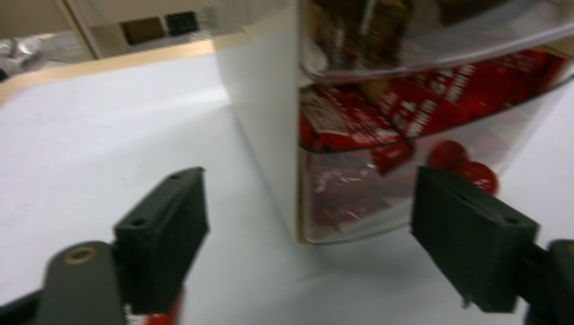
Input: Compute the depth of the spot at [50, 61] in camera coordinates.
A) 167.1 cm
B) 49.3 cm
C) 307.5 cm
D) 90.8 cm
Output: A
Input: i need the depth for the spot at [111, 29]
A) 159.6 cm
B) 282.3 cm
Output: A
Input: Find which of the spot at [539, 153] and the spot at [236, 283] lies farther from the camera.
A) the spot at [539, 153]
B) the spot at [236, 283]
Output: A
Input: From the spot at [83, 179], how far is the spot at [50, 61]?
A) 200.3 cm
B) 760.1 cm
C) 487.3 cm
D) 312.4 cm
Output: A
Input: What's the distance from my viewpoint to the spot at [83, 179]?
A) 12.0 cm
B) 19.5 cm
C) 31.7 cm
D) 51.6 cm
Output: B
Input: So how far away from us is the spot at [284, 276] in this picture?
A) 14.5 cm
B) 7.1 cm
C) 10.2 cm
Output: A
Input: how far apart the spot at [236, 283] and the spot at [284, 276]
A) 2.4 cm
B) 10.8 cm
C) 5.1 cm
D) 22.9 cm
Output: A
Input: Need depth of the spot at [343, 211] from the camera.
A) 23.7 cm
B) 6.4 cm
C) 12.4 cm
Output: C
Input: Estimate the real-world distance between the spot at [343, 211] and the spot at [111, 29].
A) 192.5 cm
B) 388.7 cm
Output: A
